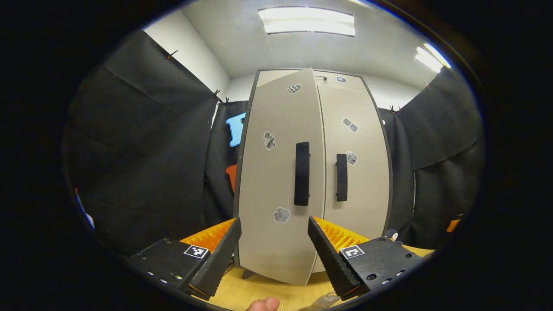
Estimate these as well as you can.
Q1. Which is farther from the spot the photo was taken from, the spot at 373,144 or the spot at 240,88? Reply in plain English.
A1. The spot at 240,88.

Q2. Please tell me the depth of the spot at 336,128 as seen from the camera. (Unit: cm) Reply in plain English.
A2. Roughly 35.2 cm from the viewpoint.

Q3. Which one is closer up, the spot at 279,147 or the spot at 360,248? Reply in plain English.
A3. It's the spot at 360,248.

Q4. Tell me the distance between the camera and the spot at 330,125. (Unit: cm) Reply in plain English.
A4. Depth: 35.2 cm.

Q5. The spot at 360,248 and the spot at 336,128: distance, in cm? Reply in plain English.
A5. Roughly 34.5 cm.

Q6. What's the distance to the spot at 291,102 from the camera position, in cm? Reply in plain English.
A6. Close to 38.1 cm.

